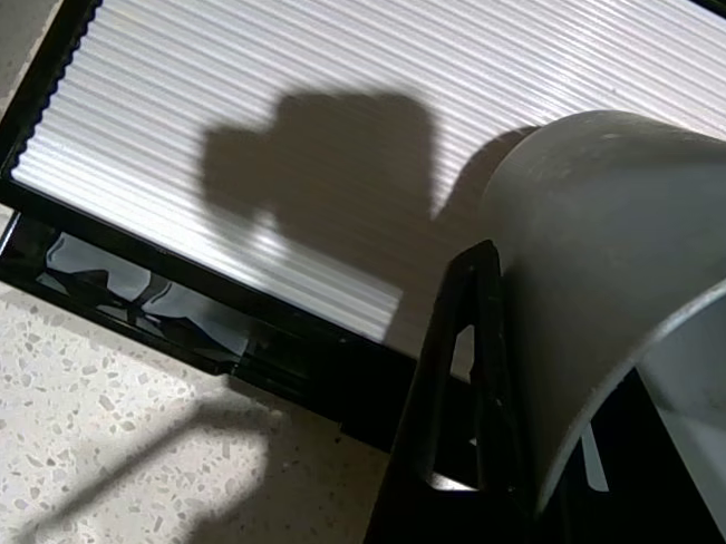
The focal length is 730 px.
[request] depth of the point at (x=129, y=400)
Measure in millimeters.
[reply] The camera is 290 millimeters from the point at (x=129, y=400).
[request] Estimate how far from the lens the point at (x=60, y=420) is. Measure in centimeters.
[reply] Around 29.0 centimeters.
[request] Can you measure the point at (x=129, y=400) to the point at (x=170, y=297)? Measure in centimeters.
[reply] Just about 5.5 centimeters.
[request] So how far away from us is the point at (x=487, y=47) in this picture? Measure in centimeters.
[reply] Its depth is about 22.7 centimeters.
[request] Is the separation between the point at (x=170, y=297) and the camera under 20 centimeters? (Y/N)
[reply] N
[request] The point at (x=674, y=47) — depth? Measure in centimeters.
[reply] Looks like 22.5 centimeters.
